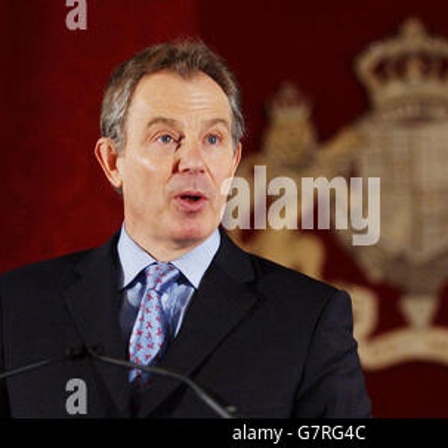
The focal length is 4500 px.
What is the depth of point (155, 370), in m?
4.812
